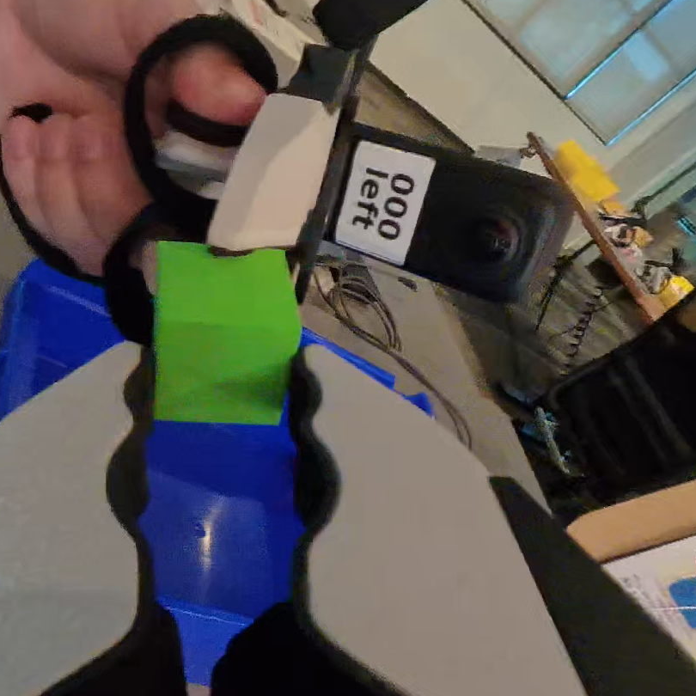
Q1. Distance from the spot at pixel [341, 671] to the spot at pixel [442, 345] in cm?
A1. 91.8 cm.

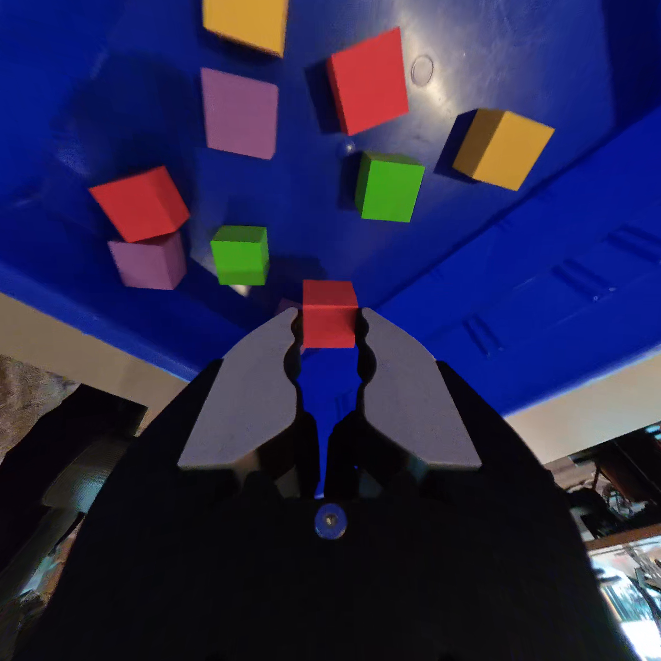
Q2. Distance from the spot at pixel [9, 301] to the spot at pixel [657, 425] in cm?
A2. 300.0 cm.

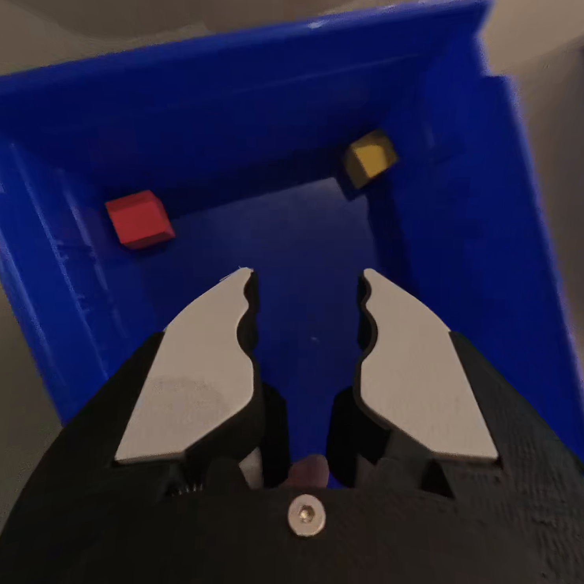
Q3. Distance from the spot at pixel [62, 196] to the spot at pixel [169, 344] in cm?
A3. 11.4 cm.

